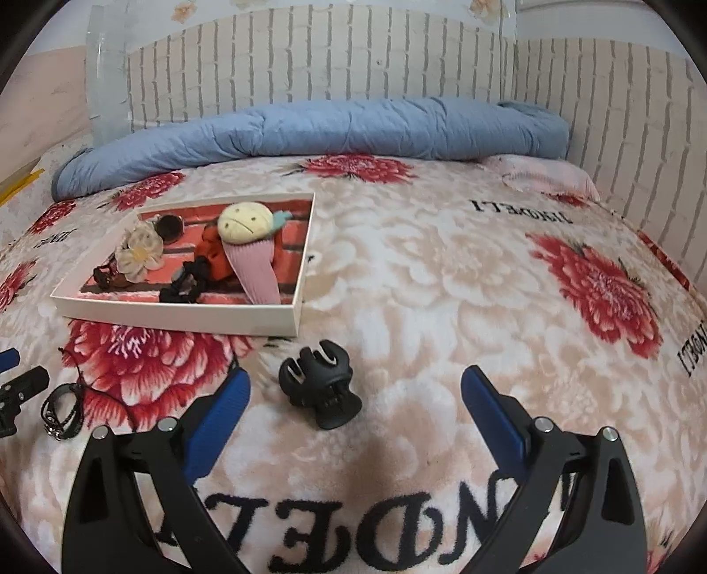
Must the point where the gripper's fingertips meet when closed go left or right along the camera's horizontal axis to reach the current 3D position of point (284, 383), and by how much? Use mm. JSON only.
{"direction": "left", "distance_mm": 45}

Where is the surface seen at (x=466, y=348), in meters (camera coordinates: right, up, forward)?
(0.091, -0.048, 0.204)

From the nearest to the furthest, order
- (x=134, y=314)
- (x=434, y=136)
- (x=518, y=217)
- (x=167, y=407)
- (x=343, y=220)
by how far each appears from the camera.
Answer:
(x=167, y=407), (x=134, y=314), (x=343, y=220), (x=518, y=217), (x=434, y=136)

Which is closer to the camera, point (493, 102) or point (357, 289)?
point (357, 289)

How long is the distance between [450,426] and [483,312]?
0.399ft

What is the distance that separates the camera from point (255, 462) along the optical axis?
5.32 inches

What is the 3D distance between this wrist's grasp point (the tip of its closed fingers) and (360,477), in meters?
0.072

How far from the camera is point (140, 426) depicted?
135 millimetres

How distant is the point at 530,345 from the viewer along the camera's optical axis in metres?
0.204

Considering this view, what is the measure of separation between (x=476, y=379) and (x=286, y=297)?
189mm

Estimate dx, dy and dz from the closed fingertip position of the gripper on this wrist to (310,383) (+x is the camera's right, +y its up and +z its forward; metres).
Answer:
(-0.027, -0.019, 0.024)

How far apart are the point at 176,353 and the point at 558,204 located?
2.674 feet

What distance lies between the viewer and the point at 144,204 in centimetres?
46.0

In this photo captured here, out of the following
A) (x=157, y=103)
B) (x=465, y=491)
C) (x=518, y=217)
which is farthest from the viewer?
(x=157, y=103)

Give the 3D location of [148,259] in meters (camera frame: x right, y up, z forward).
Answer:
(-0.250, 0.036, 0.260)

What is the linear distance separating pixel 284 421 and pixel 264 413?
0.049 feet

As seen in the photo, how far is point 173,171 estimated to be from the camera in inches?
25.22

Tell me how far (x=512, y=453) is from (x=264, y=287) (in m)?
0.212

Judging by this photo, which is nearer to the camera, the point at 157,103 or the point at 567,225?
the point at 567,225

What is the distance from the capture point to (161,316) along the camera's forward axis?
0.192 m

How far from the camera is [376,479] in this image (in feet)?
0.420

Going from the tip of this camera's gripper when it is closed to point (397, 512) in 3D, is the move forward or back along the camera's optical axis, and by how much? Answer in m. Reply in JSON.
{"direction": "back", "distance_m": 0.019}

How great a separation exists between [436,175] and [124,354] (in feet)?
2.159

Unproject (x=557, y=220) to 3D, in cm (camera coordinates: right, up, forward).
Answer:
(43.7, 14.9, 45.1)

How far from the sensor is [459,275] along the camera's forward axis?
0.280m

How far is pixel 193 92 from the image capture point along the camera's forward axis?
799mm

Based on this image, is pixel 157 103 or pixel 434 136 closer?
pixel 434 136
